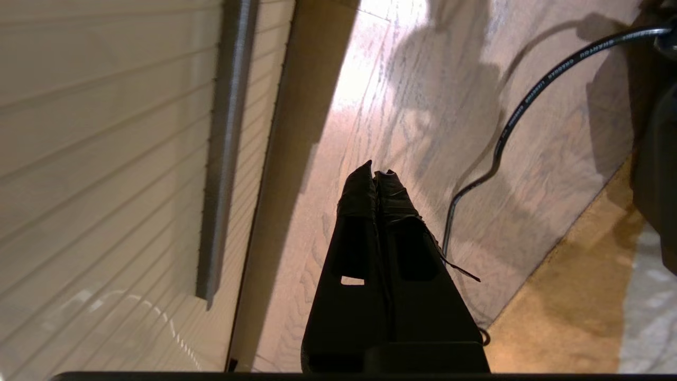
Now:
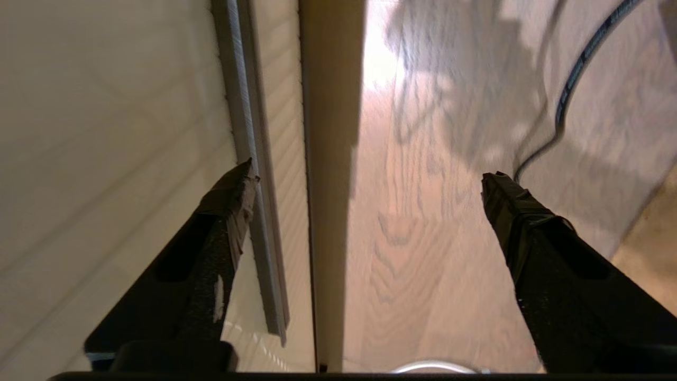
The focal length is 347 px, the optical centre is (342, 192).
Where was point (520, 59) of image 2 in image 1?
[476, 99]
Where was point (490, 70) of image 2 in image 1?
[450, 102]
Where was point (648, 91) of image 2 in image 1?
[568, 153]
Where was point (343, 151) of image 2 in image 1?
[304, 144]
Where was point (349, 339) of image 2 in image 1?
[267, 336]
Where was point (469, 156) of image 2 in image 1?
[417, 176]
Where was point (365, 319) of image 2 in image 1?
[287, 317]
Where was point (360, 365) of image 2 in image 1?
[272, 364]
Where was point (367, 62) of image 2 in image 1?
[345, 66]
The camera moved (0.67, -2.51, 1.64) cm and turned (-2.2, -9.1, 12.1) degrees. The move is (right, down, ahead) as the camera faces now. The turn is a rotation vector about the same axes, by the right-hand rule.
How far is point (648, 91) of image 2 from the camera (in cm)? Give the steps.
Match in image 1: (568, 153)
Lens distortion: small
Corrected for the turn = (568, 153) rotated by (2.2, 9.1, -12.1) degrees = (641, 74)
Shift in y = 74 - 91 = -17 px
Pixels from centre = 74 - 192 = -118 px
Depth = (focal length * move down - pixels from centre * move ahead) / shift = (347 * (-2.51) - (-118) * 1.64) / (-17) = (-870.97 - (-193.52)) / (-17) = -677.45 / (-17) = 39.9 cm
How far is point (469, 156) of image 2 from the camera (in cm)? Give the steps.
Match in image 1: (417, 176)
Lens distortion: small
Corrected for the turn = (417, 176) rotated by (2.2, 9.1, -12.1) degrees = (470, 139)
Shift in y = 139 - 156 = -17 px
Pixels from centre = 139 - 192 = -53 px
Depth = (focal length * move down - pixels from centre * move ahead) / shift = (347 * (-2.51) - (-53) * 1.64) / (-17) = (-870.97 - (-86.92)) / (-17) = -784.05 / (-17) = 46.1 cm
